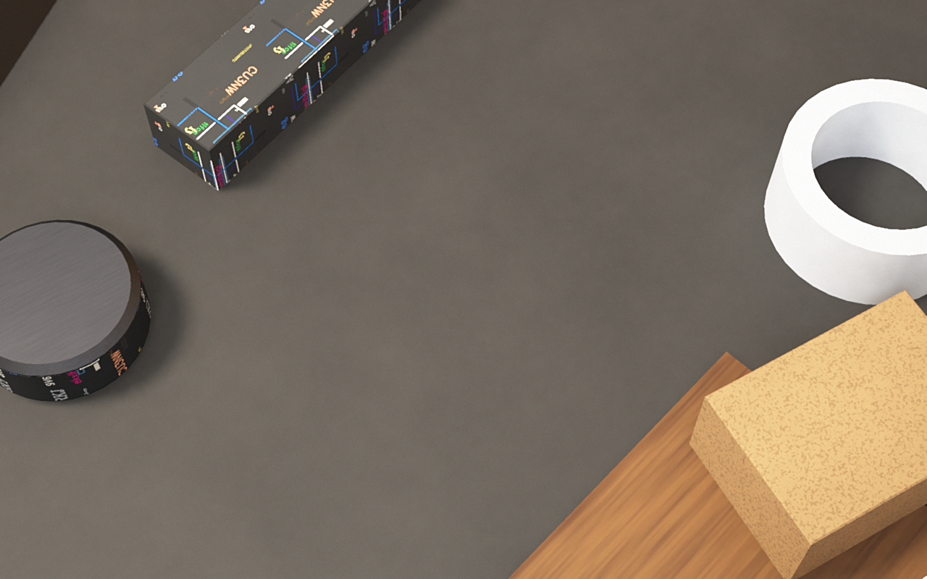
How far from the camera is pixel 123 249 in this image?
0.719m

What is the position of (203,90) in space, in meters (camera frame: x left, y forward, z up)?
(0.132, 0.762, 0.101)

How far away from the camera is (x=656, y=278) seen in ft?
2.467

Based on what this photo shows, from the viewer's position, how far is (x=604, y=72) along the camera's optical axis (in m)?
0.816

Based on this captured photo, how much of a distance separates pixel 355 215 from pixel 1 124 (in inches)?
7.78

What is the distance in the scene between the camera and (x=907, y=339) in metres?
0.674

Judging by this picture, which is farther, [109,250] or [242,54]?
[242,54]

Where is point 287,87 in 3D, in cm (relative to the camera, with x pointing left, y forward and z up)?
(9.0, 77.3, 10.4)

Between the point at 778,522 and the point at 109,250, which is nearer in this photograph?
the point at 778,522

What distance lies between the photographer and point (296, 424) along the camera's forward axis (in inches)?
27.97

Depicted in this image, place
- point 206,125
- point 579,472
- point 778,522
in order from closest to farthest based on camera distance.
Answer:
point 778,522
point 579,472
point 206,125

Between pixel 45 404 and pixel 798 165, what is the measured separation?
1.246 ft

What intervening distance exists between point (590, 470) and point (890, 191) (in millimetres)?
226

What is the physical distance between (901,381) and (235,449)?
30.5 centimetres

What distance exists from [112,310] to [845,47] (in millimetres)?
420

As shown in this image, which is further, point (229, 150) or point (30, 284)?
point (229, 150)

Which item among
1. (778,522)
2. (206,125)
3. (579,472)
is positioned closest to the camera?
(778,522)

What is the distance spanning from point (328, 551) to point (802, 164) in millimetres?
293

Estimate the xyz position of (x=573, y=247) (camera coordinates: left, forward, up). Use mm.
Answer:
(-56, 760, 21)

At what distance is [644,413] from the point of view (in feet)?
2.344

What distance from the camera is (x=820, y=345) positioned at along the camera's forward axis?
67.2cm

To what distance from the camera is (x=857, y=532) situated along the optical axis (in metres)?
0.657

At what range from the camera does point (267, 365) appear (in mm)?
726
